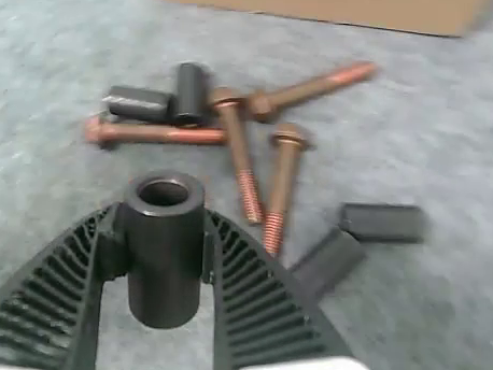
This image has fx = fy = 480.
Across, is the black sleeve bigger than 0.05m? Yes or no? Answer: no
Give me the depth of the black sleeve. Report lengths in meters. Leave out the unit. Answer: 0.118
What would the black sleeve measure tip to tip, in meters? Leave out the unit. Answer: 0.043
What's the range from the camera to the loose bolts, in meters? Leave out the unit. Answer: 0.250
